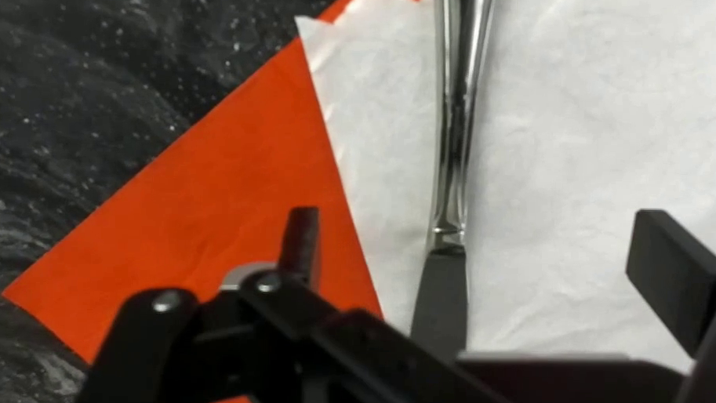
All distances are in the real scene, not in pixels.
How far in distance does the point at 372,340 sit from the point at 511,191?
0.348 ft

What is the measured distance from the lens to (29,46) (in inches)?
6.78

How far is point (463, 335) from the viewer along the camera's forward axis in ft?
0.649

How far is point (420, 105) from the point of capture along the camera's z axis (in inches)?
6.79

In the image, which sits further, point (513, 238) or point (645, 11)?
point (513, 238)

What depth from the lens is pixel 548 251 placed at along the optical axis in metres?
0.192

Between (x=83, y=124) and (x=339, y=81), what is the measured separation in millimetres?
82

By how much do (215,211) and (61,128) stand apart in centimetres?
5.4

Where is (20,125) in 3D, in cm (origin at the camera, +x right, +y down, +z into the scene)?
(-10.5, -2.4, 18.1)

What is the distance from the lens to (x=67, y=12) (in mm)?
168

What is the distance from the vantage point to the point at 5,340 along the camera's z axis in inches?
8.28

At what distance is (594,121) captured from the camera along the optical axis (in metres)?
0.175

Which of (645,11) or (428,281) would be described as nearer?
(645,11)

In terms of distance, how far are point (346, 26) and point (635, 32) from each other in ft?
0.279

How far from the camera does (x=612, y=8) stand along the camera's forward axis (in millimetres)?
163

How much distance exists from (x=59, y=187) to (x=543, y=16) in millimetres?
160

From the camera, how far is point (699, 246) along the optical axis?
133 millimetres

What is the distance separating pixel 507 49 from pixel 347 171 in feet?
0.201

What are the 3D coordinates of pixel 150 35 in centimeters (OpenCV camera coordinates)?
(-6.2, -4.9, 17.0)

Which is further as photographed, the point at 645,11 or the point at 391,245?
the point at 391,245

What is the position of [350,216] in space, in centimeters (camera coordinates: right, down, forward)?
(-0.3, 0.5, 18.9)
